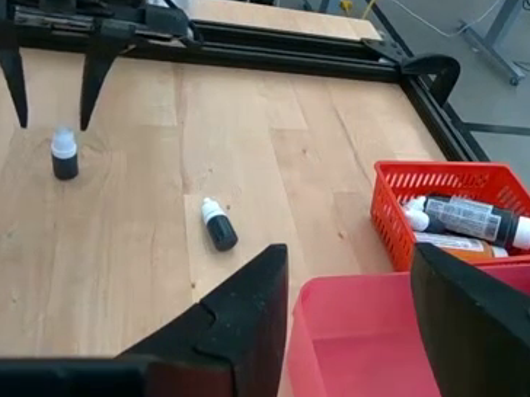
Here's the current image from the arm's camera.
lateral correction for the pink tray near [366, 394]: right
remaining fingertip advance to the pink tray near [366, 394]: 15.1 centimeters
